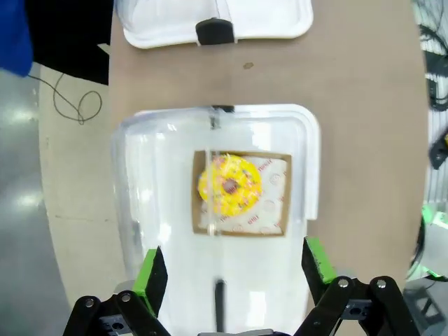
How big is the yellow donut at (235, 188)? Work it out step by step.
True size ≈ 8.4 cm
Edge pixels: (211, 165), (251, 206)
Size in pixels = √((251 - 211)² + (206 - 165)²) = 57 px
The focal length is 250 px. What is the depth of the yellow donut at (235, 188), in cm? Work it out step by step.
Depth = focal length · true size / size in pixels = 250 · 8.4 / 57 = 36.8 cm
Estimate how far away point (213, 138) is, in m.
0.389
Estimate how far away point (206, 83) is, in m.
0.384
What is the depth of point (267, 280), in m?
0.421
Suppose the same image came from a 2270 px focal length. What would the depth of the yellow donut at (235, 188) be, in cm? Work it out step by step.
Depth = focal length · true size / size in pixels = 2270 · 8.4 / 57 = 334.5 cm
